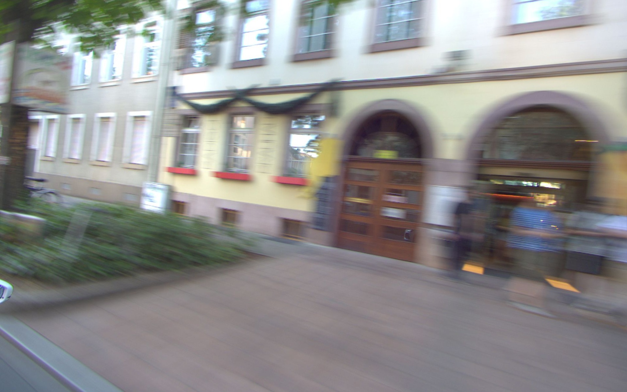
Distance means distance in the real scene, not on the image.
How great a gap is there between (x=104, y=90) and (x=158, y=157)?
5.10 meters

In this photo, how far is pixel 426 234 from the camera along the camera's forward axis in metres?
7.56

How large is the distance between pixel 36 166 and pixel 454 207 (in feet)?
74.5

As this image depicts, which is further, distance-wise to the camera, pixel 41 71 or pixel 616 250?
pixel 41 71

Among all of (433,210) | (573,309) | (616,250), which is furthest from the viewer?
(433,210)

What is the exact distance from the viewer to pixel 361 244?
8594mm

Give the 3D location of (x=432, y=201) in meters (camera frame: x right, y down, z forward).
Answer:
(2.75, -0.07, 7.53)

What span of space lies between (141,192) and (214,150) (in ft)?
13.3

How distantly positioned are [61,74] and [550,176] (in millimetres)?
10126

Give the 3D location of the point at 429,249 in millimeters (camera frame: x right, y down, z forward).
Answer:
(2670, 997, 7522)

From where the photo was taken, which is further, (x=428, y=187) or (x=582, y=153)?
(x=582, y=153)

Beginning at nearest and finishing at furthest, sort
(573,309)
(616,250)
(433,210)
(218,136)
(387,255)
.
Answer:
(616,250), (573,309), (433,210), (387,255), (218,136)

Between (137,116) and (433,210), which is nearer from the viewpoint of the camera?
(433,210)

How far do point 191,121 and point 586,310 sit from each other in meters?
12.5

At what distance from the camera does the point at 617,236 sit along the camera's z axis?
178 inches

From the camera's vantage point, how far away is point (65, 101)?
16.4 feet

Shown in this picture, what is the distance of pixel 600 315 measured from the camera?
4.74 metres

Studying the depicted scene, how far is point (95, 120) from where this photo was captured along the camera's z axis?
14.7 metres

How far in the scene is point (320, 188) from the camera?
8.92m

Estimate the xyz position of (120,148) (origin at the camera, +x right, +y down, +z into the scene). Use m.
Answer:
(-8.27, -2.29, 13.69)

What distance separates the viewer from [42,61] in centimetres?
482

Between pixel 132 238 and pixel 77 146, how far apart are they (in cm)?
1408

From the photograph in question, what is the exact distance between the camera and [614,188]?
19.6 feet
